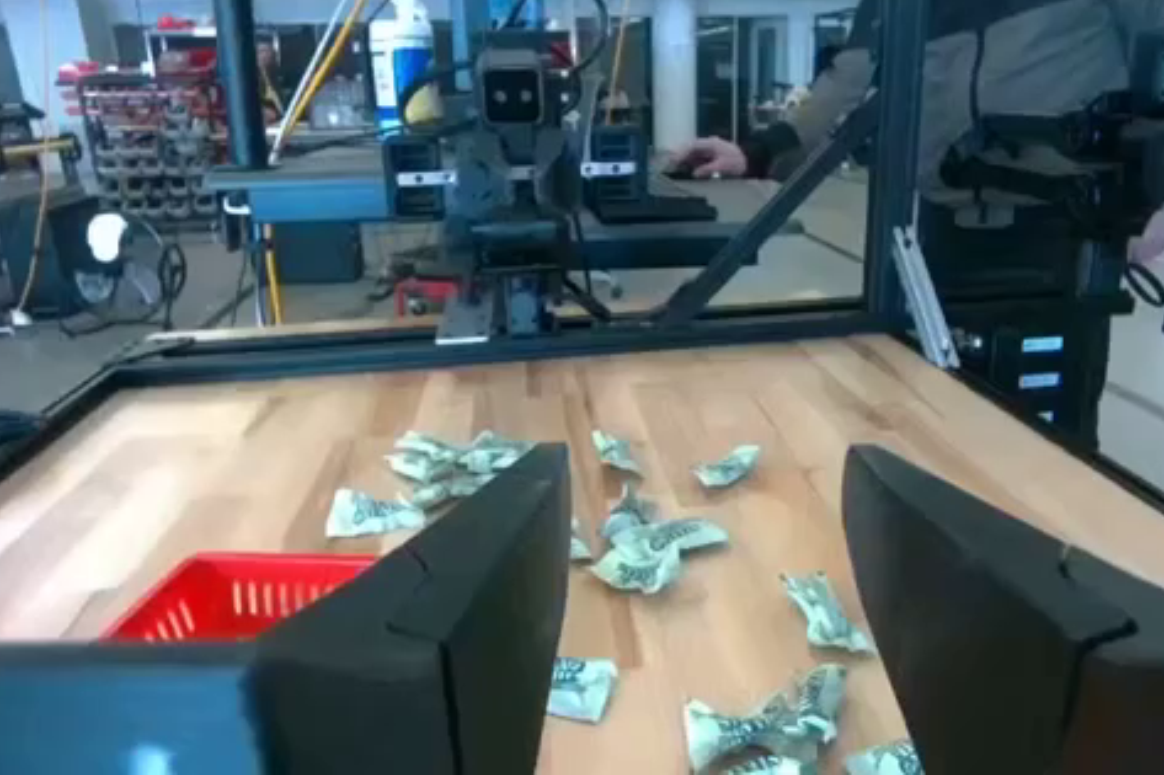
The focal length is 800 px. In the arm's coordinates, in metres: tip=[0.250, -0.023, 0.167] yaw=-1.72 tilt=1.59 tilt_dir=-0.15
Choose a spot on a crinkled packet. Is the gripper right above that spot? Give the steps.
Crinkled packet: pixel (594, 677)
Going straight down, the gripper lands: below the image
Error right in the image ≈ -0.029 m
Error up in the image ≈ 0.143 m
Image right, in the arm's axes = (cos(yaw), sin(yaw)) = (cos(-1.72), sin(-1.72)) = (-0.149, -0.989)
Image up, in the arm's axes = (-sin(yaw), cos(yaw)) = (0.989, -0.149)
Move = error right · image right + error up · image up = -0.029 · (-0.149, -0.989) + 0.143 · (0.989, -0.149) = (0.146, 0.007) m
Target = tip + move = (0.250, -0.023) + (0.146, 0.007) = (0.396, -0.016) m
Length of the move = √(0.146² + 0.007²) = 0.146 m
Lined up (within 0.02 m)? 0.146 ≥ 0.02, so no
